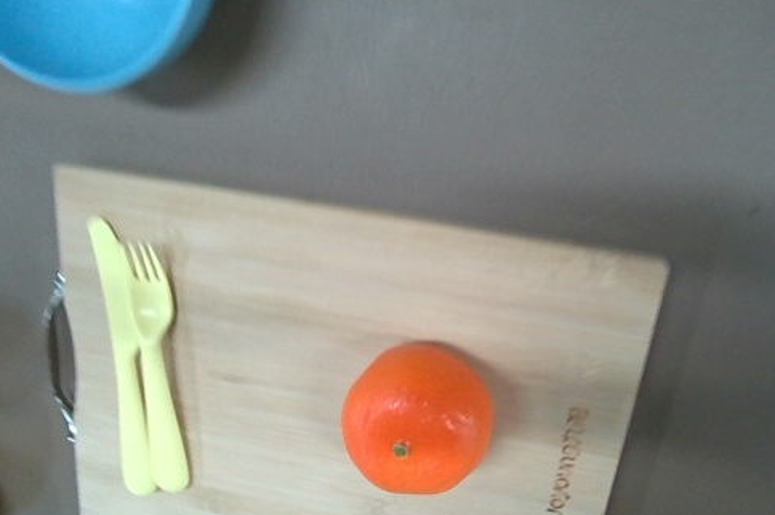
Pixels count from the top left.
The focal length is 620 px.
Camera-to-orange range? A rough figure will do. About 29 centimetres
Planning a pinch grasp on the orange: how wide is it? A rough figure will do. About 7 centimetres
